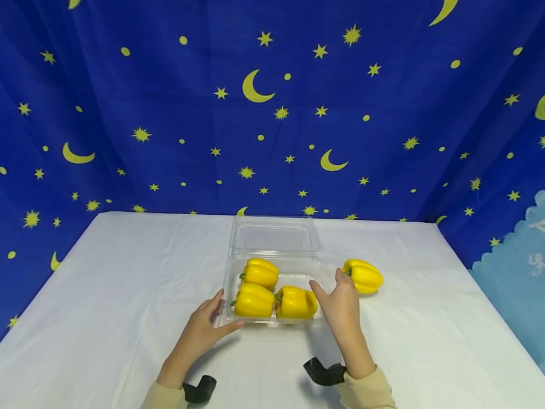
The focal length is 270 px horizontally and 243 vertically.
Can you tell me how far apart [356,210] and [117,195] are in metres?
0.696

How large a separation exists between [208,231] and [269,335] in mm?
340

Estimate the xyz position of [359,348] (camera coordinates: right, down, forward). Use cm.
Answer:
(12.5, 23.2, 39.9)

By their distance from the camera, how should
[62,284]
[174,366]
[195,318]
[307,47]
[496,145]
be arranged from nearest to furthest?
[174,366]
[195,318]
[307,47]
[62,284]
[496,145]

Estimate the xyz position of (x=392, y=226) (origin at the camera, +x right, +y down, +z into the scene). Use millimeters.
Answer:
(349, 72, 816)

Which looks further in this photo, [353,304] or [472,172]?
[472,172]

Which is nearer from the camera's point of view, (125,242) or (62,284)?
(62,284)

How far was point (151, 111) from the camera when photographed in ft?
1.849

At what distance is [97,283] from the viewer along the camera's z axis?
1.921 ft

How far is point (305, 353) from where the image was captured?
0.511m

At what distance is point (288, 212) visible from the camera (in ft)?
2.635

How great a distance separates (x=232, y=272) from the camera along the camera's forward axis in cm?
61.3

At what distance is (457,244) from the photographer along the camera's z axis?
0.772 m

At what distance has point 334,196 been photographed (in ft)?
2.527

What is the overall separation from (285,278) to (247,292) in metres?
0.133

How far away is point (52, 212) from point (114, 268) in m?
0.196

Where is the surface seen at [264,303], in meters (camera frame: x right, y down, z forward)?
(-0.017, 0.215, 0.524)

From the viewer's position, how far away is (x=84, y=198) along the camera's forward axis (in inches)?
27.60

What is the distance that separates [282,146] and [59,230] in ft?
1.899

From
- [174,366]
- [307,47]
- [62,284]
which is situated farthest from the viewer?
[62,284]

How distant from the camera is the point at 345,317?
42.1 centimetres

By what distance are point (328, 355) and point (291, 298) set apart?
0.130 m

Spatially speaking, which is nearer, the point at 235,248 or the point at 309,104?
the point at 309,104
